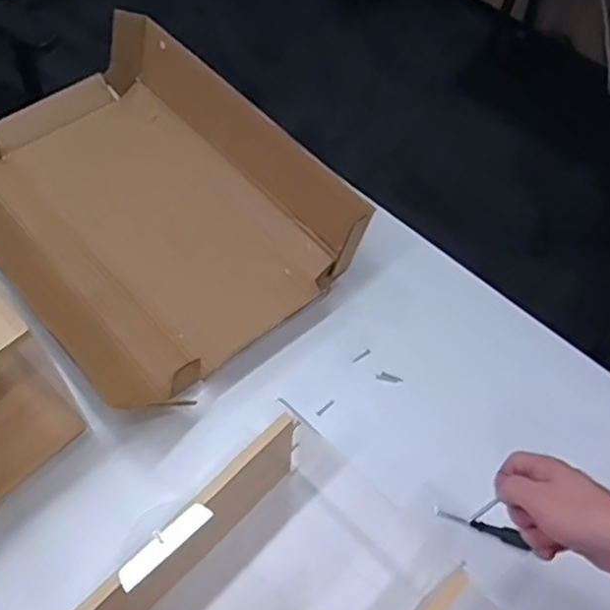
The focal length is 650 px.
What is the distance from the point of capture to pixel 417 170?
187.3cm

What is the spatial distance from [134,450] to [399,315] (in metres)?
0.39

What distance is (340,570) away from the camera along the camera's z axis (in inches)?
27.68

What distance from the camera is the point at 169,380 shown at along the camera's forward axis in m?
0.80

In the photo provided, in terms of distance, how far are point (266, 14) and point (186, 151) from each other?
1.34 meters

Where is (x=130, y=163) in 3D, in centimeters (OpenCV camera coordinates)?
(-27.0, -21.8, 99.6)

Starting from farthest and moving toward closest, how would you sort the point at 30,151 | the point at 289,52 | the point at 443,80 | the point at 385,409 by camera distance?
the point at 289,52, the point at 443,80, the point at 30,151, the point at 385,409

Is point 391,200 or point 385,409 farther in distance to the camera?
point 391,200

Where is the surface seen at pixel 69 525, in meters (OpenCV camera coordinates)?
(-0.271, 0.254, 0.723)

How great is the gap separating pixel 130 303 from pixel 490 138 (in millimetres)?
1186

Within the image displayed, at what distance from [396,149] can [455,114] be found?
0.20 meters

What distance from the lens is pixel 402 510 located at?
73.1 cm

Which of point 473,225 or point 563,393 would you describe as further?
point 473,225

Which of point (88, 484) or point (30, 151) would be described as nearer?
point (88, 484)

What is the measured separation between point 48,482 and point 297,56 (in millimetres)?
1714

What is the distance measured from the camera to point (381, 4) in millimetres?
1986

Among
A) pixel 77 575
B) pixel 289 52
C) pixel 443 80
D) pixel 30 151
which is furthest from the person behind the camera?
pixel 289 52

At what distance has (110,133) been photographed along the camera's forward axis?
3.375 ft

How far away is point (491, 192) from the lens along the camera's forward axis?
1.77m

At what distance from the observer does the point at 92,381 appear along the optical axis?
0.78m

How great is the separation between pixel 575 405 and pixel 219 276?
49.1cm

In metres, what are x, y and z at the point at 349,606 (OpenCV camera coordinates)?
(0.048, 0.323, 0.685)

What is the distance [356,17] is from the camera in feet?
6.64
